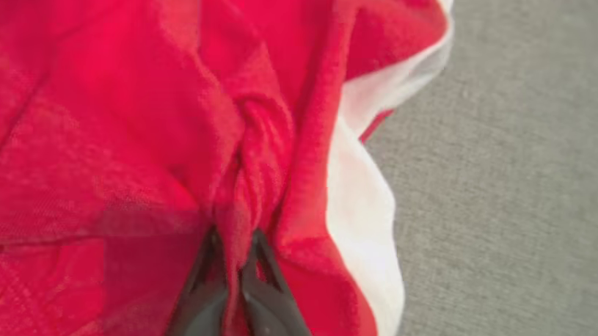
Relative to the camera, the spot at pixel (463, 327) sits at a depth of 12.8 centimetres.
Of the spot at pixel (398, 169) and the spot at pixel (594, 67), the one in front from the camera's view is the spot at pixel (398, 169).
In camera coordinates, the spot at pixel (532, 118) has a depth of 15.3 centimetres.
The spot at pixel (414, 195) and the spot at pixel (588, 76) differ in depth, and the closer of them is the spot at pixel (414, 195).
From the lens, the spot at pixel (533, 180) is about 14.7 centimetres away.
Straight-line distance, the spot at pixel (463, 327) to the spot at pixel (398, 169): 6.0 centimetres.
A string stretched from the spot at pixel (588, 76) to the spot at pixel (414, 195) would measure 9.8 centimetres.
